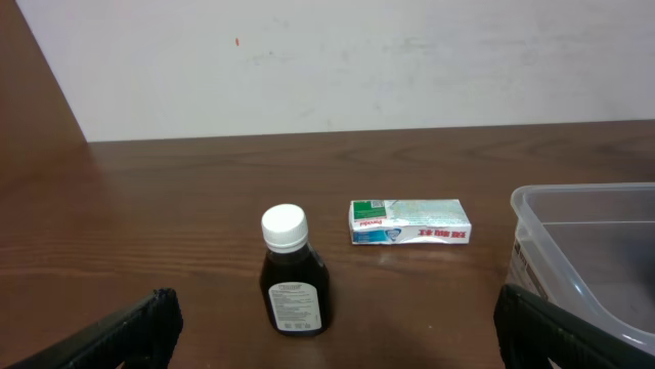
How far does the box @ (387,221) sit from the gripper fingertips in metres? 0.247
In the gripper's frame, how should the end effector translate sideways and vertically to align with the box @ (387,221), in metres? right: 0.058, down: 0.109
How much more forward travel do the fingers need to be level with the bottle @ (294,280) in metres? 0.109
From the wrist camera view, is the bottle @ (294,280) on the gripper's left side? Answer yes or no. Yes
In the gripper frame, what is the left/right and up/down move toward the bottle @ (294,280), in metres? left: 0.025, down: 0.090
